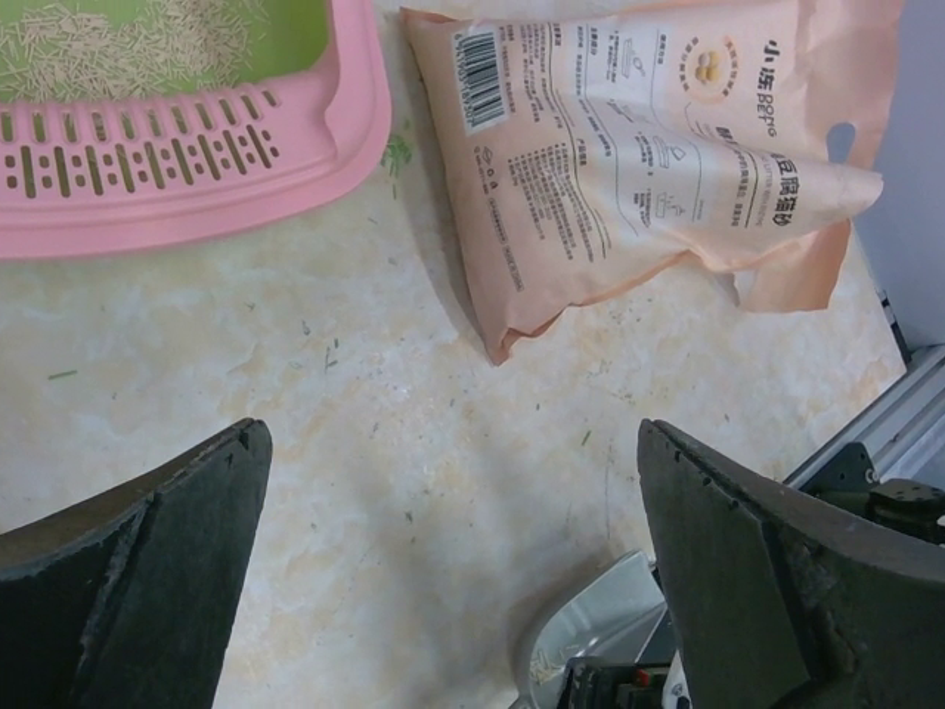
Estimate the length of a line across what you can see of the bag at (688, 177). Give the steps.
Actual span ≈ 26.9 cm
Endpoints: (448, 186), (867, 171)
Apparent span = √((867 − 448)² + (186 − 171)²) = 419 px
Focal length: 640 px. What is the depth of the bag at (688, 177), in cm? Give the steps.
Depth = focal length × actual span / apparent span = 640 × 26.9 / 419 = 41.1 cm
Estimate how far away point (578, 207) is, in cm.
40.4
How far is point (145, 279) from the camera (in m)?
0.380
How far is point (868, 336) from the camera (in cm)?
68.7
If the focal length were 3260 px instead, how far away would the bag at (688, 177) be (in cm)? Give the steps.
Depth = focal length × actual span / apparent span = 3260 × 26.9 / 419 = 209.3 cm
